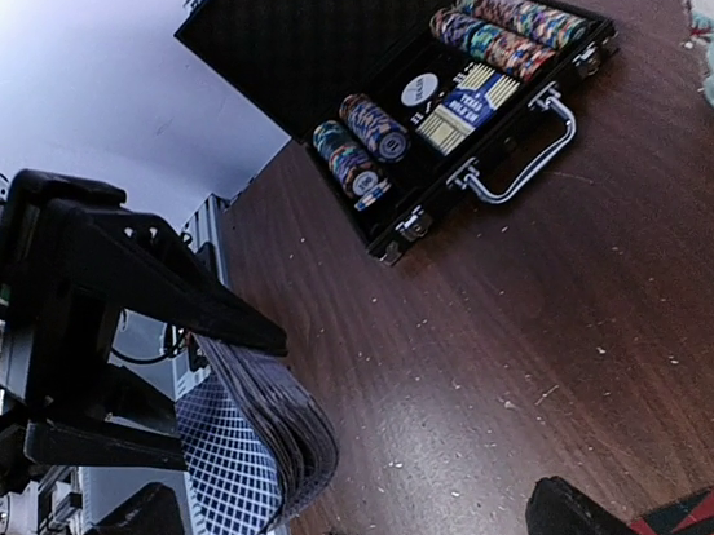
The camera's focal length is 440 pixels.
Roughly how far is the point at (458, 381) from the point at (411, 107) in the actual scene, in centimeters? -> 29.1
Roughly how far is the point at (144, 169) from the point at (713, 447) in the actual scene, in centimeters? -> 75.9
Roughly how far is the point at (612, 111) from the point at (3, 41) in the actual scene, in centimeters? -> 72.5
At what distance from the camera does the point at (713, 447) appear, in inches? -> 6.7
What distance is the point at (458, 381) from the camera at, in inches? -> 11.6
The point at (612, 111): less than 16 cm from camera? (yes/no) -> No
